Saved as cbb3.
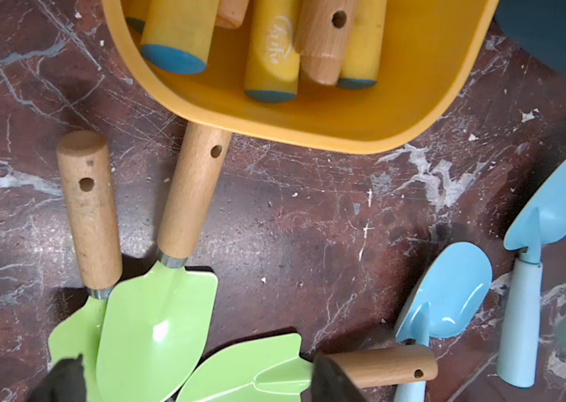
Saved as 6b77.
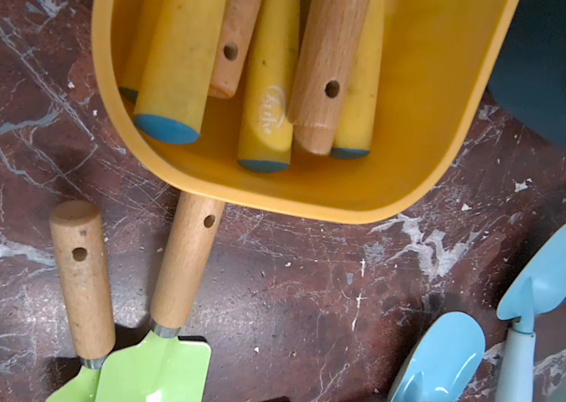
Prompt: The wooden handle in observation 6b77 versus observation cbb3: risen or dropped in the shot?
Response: Dropped

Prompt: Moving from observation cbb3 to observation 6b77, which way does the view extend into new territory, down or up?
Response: Up

